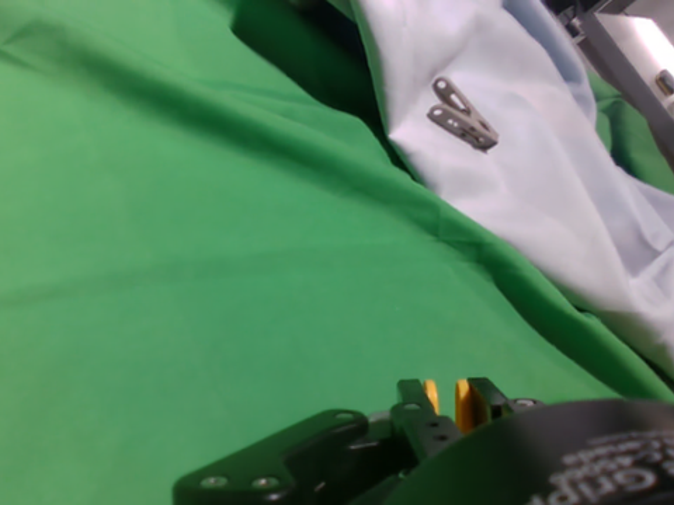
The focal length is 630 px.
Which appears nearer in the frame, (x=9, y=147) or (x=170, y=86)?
(x=9, y=147)

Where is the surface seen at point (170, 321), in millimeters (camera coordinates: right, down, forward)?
(-58, 24, 223)

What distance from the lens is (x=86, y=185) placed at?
0.230 meters

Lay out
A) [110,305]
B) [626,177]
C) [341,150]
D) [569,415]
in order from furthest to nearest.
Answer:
[626,177] → [341,150] → [110,305] → [569,415]

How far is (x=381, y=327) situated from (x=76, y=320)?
13.8 centimetres

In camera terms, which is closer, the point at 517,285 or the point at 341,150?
the point at 341,150

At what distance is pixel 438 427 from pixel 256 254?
0.152 meters

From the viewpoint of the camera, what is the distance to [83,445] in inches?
7.23

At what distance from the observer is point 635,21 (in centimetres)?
234.5

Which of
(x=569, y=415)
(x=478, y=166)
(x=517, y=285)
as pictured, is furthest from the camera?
(x=478, y=166)

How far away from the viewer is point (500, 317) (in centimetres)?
36.5

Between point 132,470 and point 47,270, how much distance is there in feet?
0.226

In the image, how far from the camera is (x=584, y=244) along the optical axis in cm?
39.3

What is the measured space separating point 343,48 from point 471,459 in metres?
0.306

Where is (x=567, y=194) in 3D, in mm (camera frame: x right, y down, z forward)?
(150, -38, 413)

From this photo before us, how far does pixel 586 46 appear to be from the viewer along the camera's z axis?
2.007 meters

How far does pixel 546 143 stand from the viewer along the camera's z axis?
442 millimetres

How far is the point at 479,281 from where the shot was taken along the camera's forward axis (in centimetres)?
37.0

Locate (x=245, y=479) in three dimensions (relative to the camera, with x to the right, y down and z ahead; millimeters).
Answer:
(-16, 39, 109)

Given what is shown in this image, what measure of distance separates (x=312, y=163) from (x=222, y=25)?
0.314 ft

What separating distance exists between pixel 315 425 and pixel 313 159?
7.67 inches

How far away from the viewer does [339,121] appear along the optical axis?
0.351 m

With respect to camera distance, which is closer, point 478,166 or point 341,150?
point 341,150
